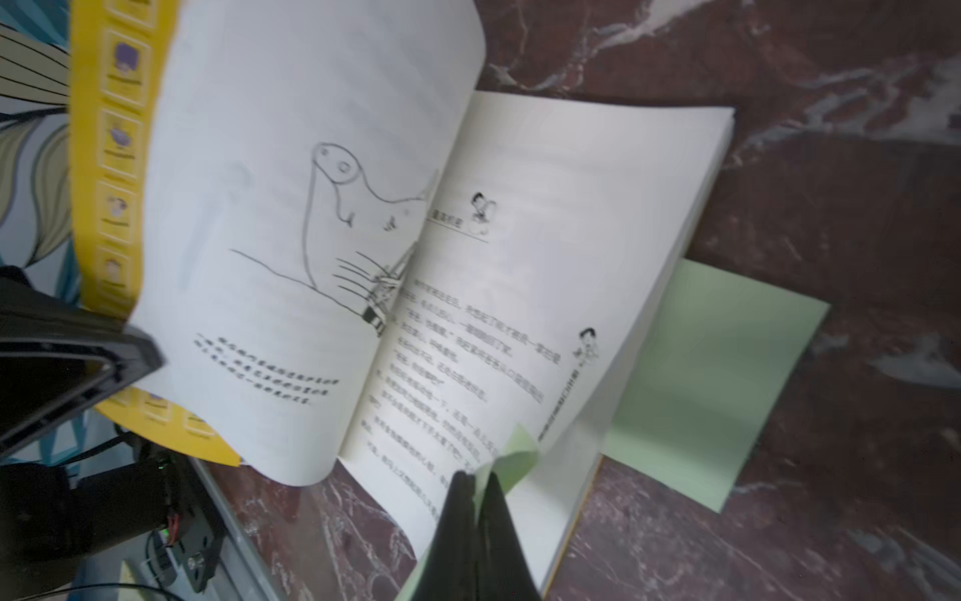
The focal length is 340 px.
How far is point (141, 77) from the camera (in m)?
0.131
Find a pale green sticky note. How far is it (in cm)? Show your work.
Location: (732, 328)
Opposite edges: (655, 477), (755, 281)
Apparent span = sqrt((755 - 655)**2 + (477 - 281)**2) = 220 px
Actual span ~ 7.6 cm
Distance from the camera = focal length * actual span / apparent span = 340 * 7.6 / 220 = 11.7 cm
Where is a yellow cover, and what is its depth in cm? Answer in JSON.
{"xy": [121, 32], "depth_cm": 12.5}
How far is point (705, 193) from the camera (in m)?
0.123
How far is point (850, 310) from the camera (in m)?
0.106
